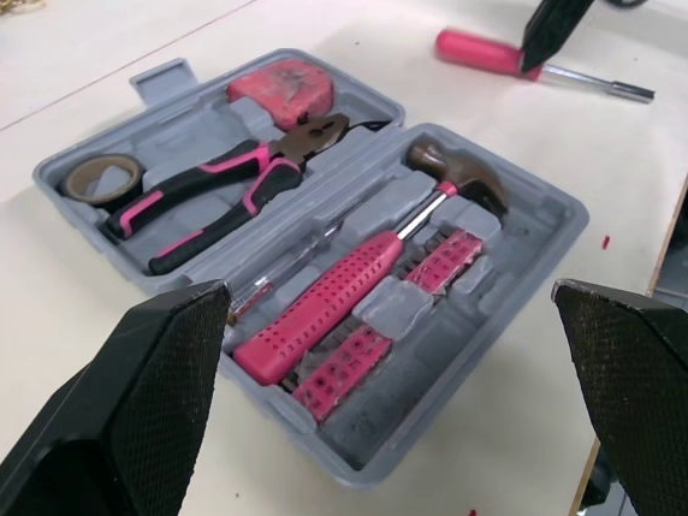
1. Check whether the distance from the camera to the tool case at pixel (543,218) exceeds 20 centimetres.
Yes
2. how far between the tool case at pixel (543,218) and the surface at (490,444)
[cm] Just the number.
13.7
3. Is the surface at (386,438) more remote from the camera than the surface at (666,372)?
Yes
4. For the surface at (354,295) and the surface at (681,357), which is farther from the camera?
surface at (354,295)
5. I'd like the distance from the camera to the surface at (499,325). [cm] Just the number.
22.0
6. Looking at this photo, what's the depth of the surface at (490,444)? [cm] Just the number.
20.2
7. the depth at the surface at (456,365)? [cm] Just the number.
20.6
